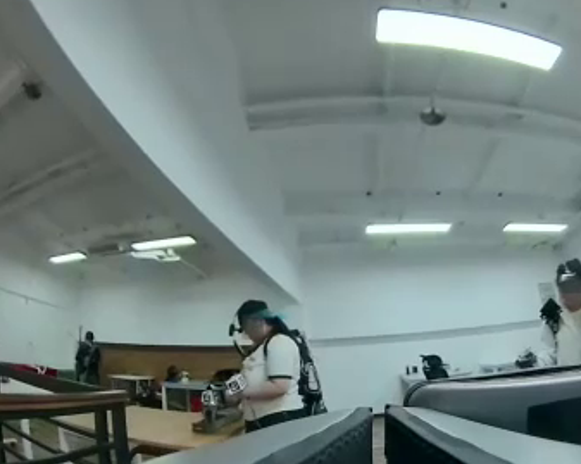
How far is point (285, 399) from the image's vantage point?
4.207ft

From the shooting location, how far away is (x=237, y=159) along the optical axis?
2.59 m

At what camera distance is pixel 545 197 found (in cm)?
304.5

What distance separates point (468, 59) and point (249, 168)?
7.832ft

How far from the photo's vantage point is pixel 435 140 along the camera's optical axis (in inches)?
108.28

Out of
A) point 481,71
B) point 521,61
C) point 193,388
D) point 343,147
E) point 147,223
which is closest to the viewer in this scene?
point 521,61

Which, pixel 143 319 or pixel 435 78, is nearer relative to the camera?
pixel 435 78

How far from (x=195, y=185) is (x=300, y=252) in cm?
322.5

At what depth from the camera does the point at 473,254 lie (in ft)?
13.58

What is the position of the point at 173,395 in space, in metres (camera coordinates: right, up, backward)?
(-2.188, -2.668, -4.062)

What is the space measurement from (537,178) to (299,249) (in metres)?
4.11

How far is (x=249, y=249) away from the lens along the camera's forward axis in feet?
8.90

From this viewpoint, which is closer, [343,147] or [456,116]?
[456,116]

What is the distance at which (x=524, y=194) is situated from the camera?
3.12 meters

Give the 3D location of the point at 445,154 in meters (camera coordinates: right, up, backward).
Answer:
(1.862, 1.054, -2.883)

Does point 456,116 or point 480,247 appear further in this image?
point 480,247

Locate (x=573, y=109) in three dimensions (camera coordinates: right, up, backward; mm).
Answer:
(3005, 1637, -1792)

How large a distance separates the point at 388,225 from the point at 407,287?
159.4 cm

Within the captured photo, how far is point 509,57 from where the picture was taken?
3.770 feet

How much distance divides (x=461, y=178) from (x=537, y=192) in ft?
4.92

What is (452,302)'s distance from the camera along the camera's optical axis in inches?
154.12

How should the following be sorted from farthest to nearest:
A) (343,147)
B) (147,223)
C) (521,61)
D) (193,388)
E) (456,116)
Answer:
1. (147,223)
2. (193,388)
3. (343,147)
4. (456,116)
5. (521,61)

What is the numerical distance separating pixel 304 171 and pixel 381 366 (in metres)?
3.40
